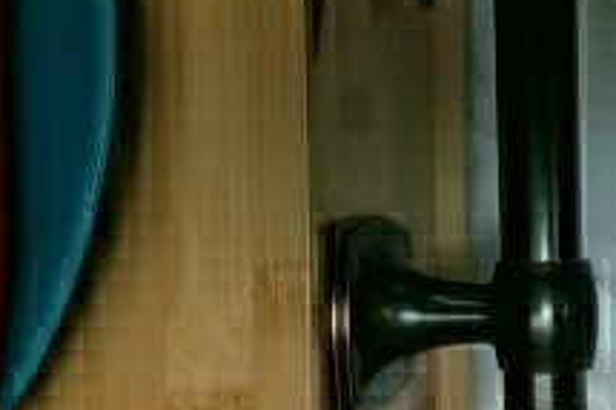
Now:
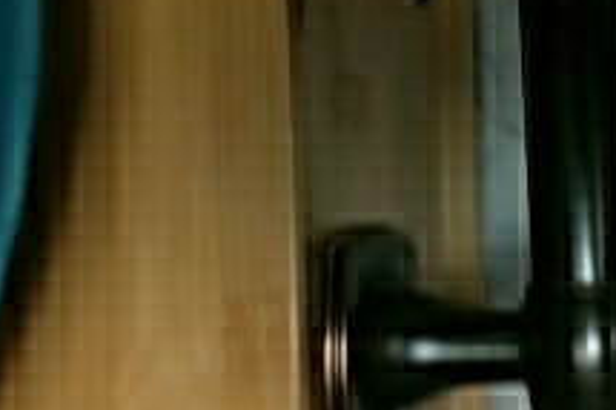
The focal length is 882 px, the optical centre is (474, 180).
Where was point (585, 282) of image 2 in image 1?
[542, 260]
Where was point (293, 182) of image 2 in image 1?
[309, 177]
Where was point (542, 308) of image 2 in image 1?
[506, 280]
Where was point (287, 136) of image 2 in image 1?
[305, 141]
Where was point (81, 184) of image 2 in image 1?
[144, 176]
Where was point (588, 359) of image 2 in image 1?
[543, 321]
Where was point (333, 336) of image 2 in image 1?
[338, 302]
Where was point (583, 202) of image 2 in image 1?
[541, 192]
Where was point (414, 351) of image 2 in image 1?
[404, 315]
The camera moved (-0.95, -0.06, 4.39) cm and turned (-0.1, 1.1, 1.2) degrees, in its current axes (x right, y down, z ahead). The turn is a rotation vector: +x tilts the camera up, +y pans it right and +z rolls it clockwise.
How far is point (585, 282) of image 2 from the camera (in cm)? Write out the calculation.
Match in image 1: (542, 260)
Lens distortion: small
Without the rotation = (542, 260) rotated by (0.1, -1.1, -1.2) degrees = (527, 257)
Shift in x = 527 - 585 = -58 px
Pixels from centre = 527 - 474 = 53 px
Depth = (focal length * move right - pixels from centre * move ahead) / shift = (882 * (-0.95) - 53 * 4.39) / (-58) = (-837.9 - 232.67) / (-58) = -1070.57 / (-58) = 18.5 cm
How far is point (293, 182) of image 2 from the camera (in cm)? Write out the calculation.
Match in image 1: (309, 177)
Lens distortion: small
Without the rotation = (309, 177) rotated by (0.1, -1.1, -1.2) degrees = (291, 179)
Shift in y = 179 - 182 = -3 px, too small to triangulate
Depth ≈ 15.4 cm
